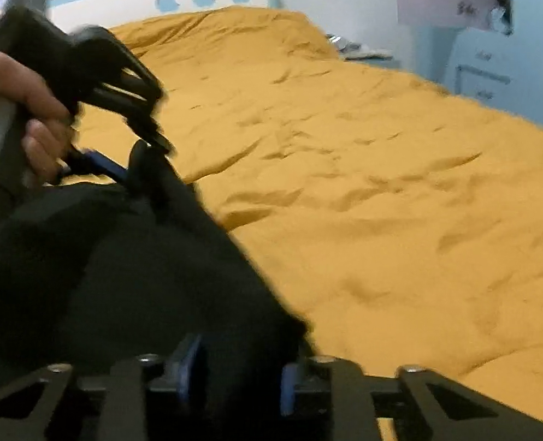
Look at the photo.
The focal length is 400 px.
### Next: depth of the point at (538, 39) minus depth of the point at (217, 197). In inches, please. Return JSON.
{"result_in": 36.8}

### The point at (486, 285) is it farther from camera than the point at (378, 230)? Return JSON.
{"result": false}

### Which one's further back, the point at (123, 0) or the point at (362, 123)? Return JSON.
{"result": "point at (123, 0)"}

### Does the gap between the lens and the point at (358, 269) exceed 5 inches? Return JSON.
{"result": true}

### how far apart the point at (486, 285) and the point at (123, 0)
In inches, please. Return JSON.
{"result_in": 76.4}

